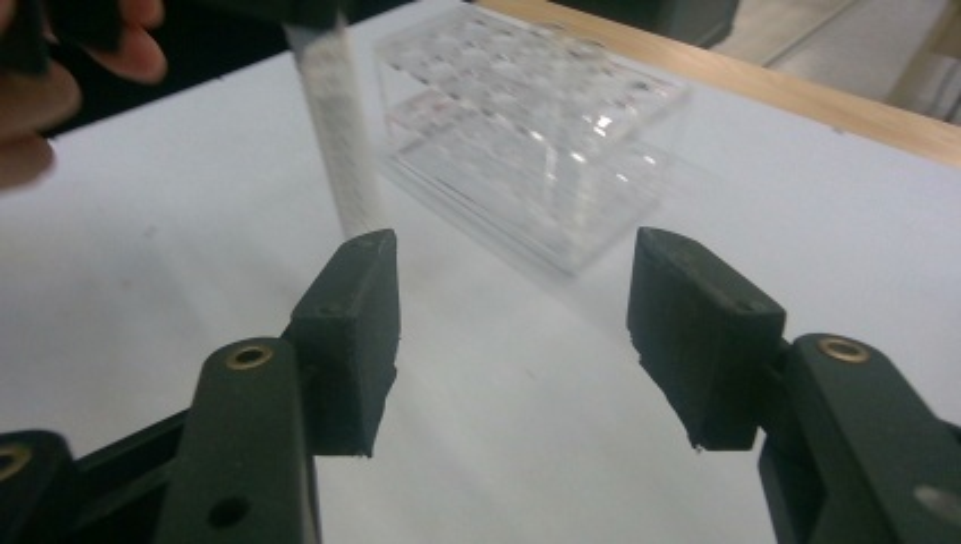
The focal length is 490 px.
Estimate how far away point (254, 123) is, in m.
0.36
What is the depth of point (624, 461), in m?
0.19
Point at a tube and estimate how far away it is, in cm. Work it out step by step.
Position in the image: (334, 137)
Edge pixels: (315, 132), (363, 121)
Apparent span = √((363 - 315)² + (132 - 121)²) = 49 px
True span ≈ 1.6 cm
Distance = focal length × true span / apparent span = 490 × 1.6 / 49 = 16.0 cm
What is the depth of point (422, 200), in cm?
29.7
